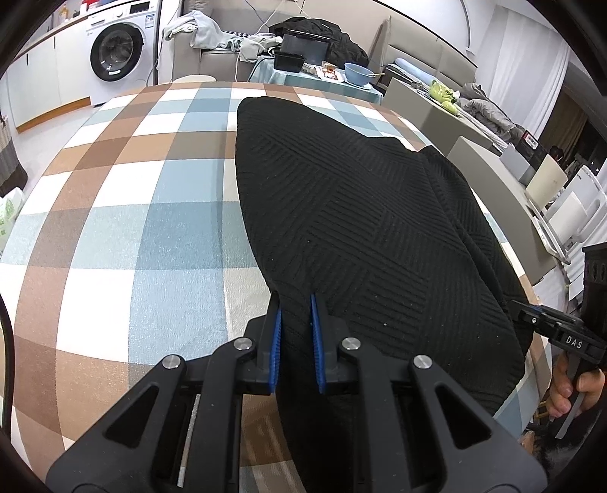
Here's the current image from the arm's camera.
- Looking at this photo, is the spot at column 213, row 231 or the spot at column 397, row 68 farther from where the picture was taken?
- The spot at column 397, row 68.
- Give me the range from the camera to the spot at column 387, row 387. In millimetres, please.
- ~54 millimeters.
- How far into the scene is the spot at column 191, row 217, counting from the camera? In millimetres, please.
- ~196 millimeters.
